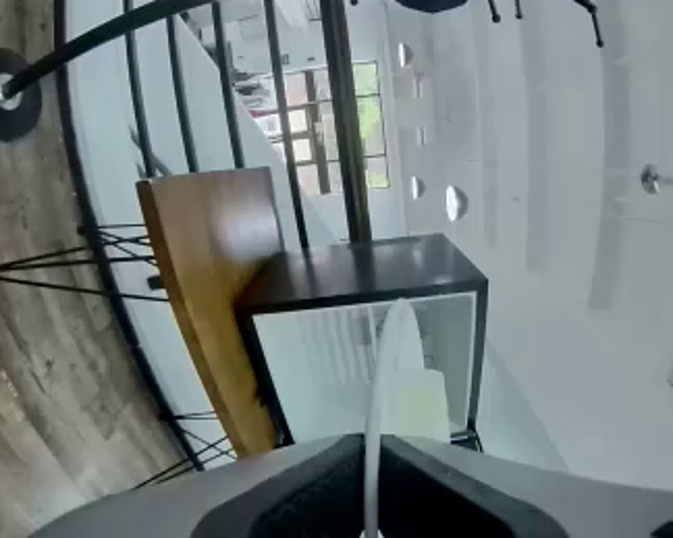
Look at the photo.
Give the 3D distance separating pixel (136, 383) and pixel (171, 275). (in feet)
4.9 feet
Which is closer to where the photo was taken from, pixel (88, 312) or pixel (171, 275)?
pixel (171, 275)
In three-dimensional space, how far apart are pixel (154, 472) and pixel (88, 312) (feet)?
3.4 feet
What depth does the camera see pixel (102, 345) at (feet)?
4.8 feet
What is the distance between the camera and pixel (136, 383) (feet)?
5.4 feet
Please verify whether the lens is less than 10 feet from pixel (123, 341). Answer yes or no.
yes
Give me the depth of pixel (154, 472). (in feet)
5.2 feet
